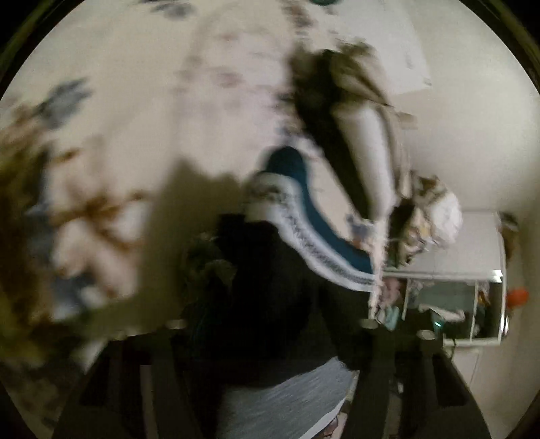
Range to the surface at (434, 157), in inches?
About 60.7 inches.
Range to the surface at (266, 111), in inches?
About 6.6 inches.
Range to the surface at (435, 154), in inches?
About 59.1 inches.
Range to the surface at (324, 166), in inches?
About 10.0 inches.
